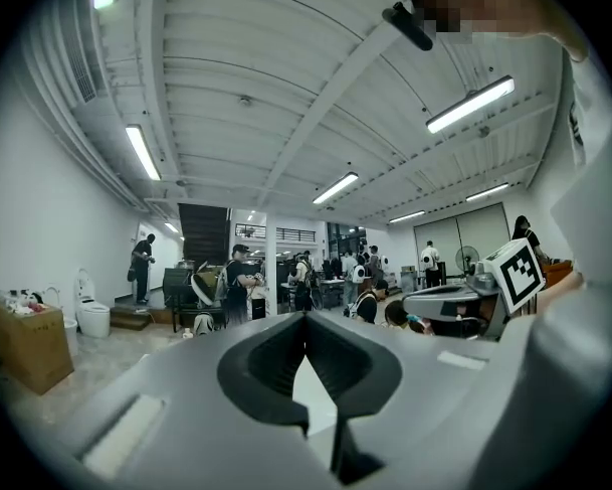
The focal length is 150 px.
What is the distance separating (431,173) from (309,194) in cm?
286.9

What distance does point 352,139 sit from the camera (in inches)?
72.61

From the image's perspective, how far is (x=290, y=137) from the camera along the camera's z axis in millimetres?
1785

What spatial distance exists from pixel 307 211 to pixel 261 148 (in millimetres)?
2596

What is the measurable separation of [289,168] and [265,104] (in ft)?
4.244

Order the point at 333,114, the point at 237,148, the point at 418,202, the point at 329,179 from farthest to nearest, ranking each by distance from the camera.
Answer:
the point at 418,202 → the point at 329,179 → the point at 237,148 → the point at 333,114

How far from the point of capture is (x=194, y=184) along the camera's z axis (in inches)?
105.11

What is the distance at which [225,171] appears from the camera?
2.414 m

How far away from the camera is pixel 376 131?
5.433 feet

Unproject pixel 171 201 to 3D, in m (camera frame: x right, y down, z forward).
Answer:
(-3.136, -0.976, 2.729)

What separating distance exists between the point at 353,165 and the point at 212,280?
3596 millimetres

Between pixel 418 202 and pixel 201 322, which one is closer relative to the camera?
pixel 201 322

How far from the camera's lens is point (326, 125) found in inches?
63.46

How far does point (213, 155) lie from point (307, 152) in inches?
59.42

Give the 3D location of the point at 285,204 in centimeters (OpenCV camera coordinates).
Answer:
(-55.9, -111.9, 407.7)

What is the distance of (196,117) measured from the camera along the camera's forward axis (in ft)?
4.008

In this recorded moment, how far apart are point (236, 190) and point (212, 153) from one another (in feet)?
4.167

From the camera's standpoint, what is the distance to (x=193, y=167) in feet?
6.998

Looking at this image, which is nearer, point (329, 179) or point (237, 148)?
point (237, 148)

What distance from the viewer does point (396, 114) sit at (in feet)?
4.359

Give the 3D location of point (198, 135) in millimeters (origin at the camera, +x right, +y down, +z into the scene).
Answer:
(-1471, -1485, 1500)

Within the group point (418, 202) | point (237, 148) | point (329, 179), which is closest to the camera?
point (237, 148)

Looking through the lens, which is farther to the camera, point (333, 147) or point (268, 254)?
point (268, 254)
